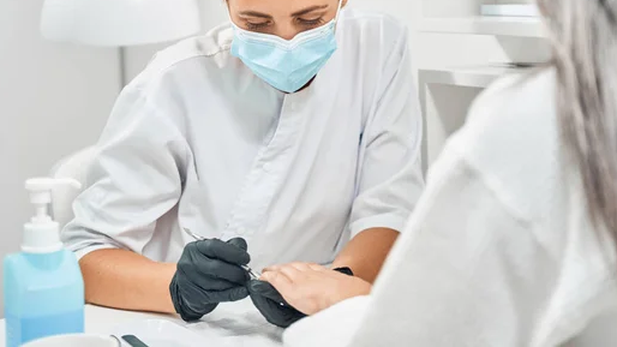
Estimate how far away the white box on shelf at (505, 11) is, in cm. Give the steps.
Edges: (480, 9), (537, 10)
Real size ≈ 10.3 cm
Size in pixels = √((537 − 480)² + (10 − 9)²) = 57 px
Focal length ≈ 880 px
Depth = focal length × real size / size in pixels = 880 × 10.3 / 57 = 159.0 cm
